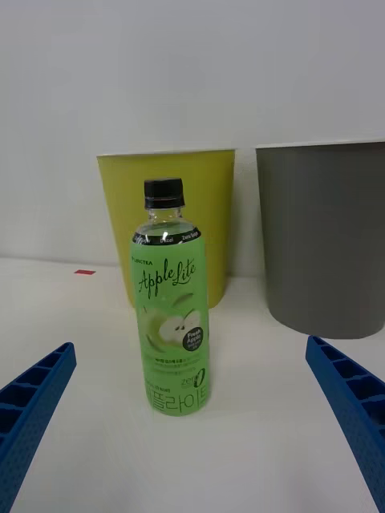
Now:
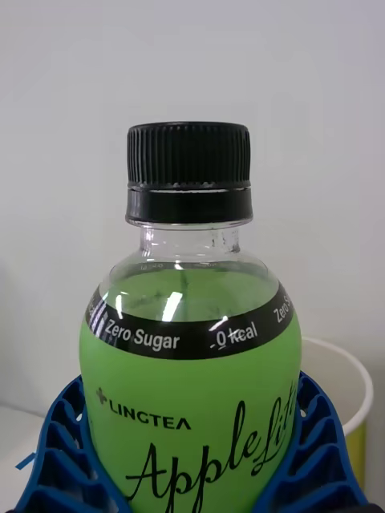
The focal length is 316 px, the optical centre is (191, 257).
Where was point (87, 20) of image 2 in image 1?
out of view
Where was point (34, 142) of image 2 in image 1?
out of view
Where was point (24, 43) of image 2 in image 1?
out of view
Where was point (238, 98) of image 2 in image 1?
out of view
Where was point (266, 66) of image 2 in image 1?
out of view
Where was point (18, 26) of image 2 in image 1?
out of view
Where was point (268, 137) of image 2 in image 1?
out of view
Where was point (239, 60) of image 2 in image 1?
out of view
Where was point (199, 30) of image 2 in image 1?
out of view
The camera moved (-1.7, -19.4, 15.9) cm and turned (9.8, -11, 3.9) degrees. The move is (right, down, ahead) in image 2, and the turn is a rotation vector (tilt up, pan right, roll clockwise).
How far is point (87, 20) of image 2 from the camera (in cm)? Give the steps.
Same point in image 1: out of view, so can't triangulate
Depth ≈ 38.6 cm
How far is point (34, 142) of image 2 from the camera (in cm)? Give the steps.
Same point in image 1: out of view, so can't triangulate
Depth ≈ 46.3 cm
